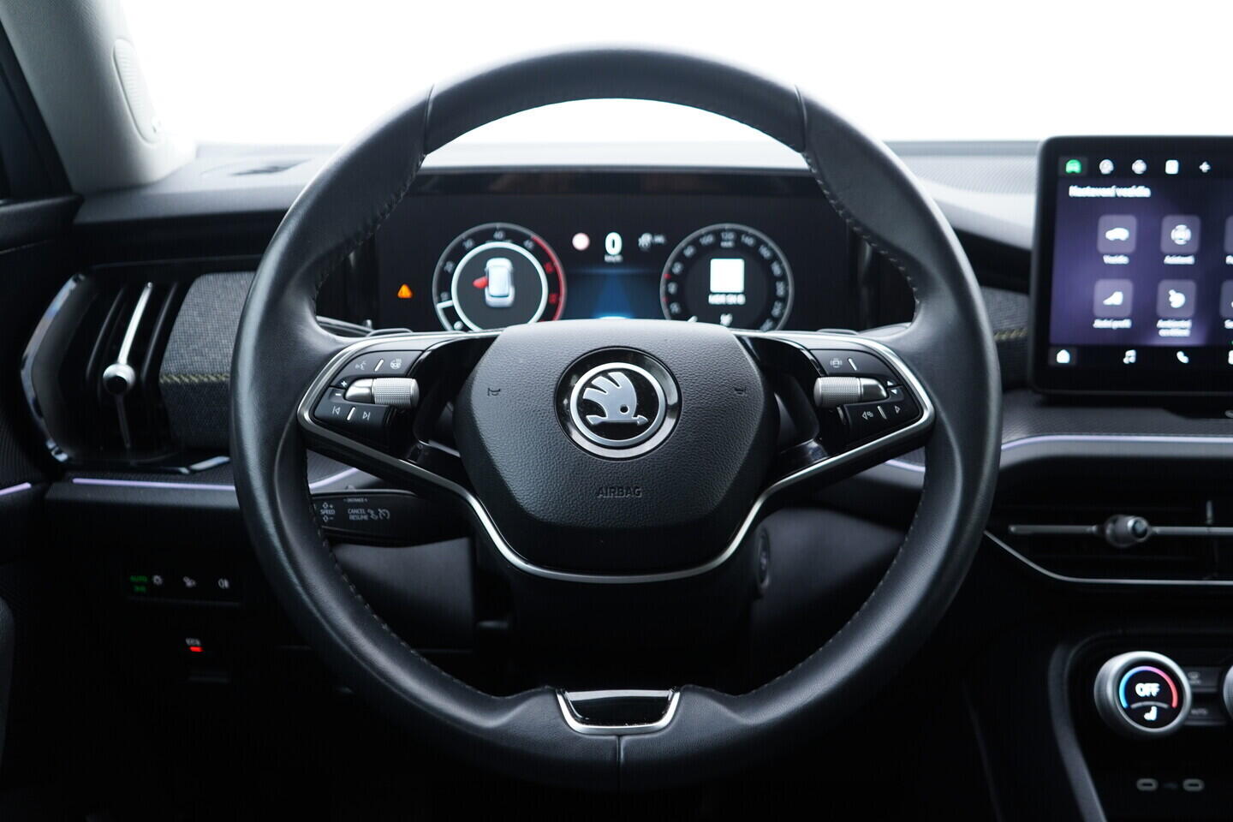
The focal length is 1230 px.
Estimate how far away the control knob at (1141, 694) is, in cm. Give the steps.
Endpoints: (1092, 694), (1191, 694)
Actual span: about 5.5 cm
Span in pixels = 1191 - 1092 = 99 px
Depth = focal length * actual span / span in pixels = 1230 * 5.5 / 99 = 68.3 cm
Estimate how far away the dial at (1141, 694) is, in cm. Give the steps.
Endpoints: (1093, 694), (1191, 694)
Actual span: about 5.4 cm
Span in pixels = 1191 - 1093 = 98 px
Depth = focal length * actual span / span in pixels = 1230 * 5.4 / 98 = 67.8 cm
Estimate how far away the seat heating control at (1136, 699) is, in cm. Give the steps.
Endpoints: (1093, 695), (1191, 695)
Actual span: about 5.4 cm
Span in pixels = 1191 - 1093 = 98 px
Depth = focal length * actual span / span in pixels = 1230 * 5.4 / 98 = 67.8 cm
